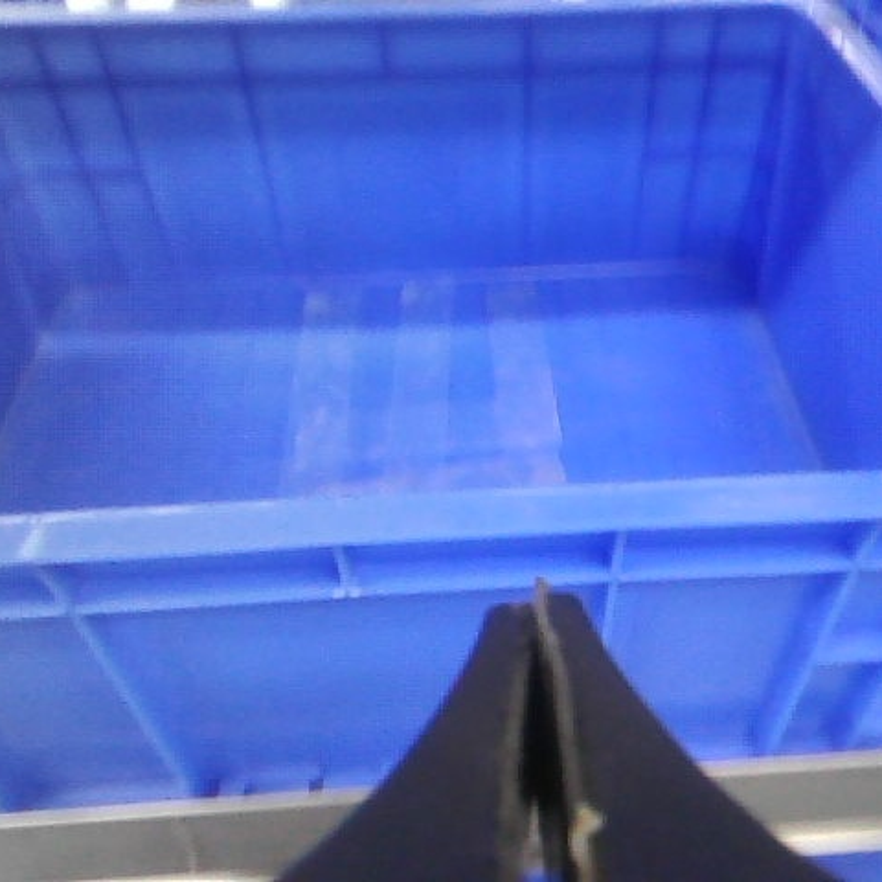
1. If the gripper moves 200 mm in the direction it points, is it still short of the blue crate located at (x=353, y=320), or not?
yes
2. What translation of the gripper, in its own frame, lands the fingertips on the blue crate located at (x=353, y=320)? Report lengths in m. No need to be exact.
left: 0.10 m; down: 0.06 m; forward: 0.40 m
